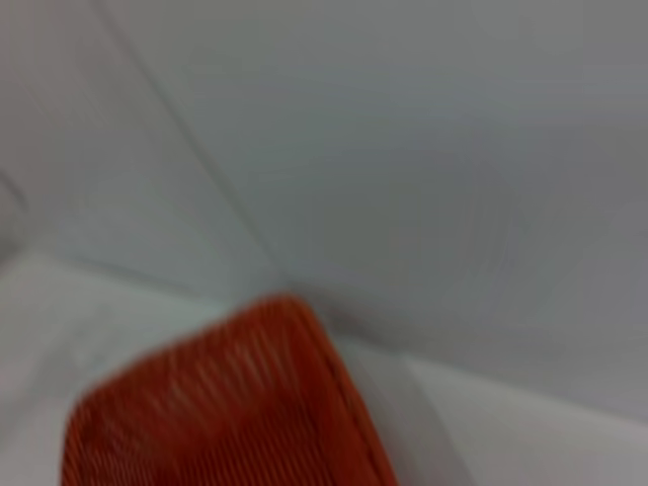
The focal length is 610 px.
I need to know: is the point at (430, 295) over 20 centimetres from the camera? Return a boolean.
True
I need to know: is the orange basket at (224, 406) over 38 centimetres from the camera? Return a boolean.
True
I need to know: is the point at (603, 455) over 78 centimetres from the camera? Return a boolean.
False
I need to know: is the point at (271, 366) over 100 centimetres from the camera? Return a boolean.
False
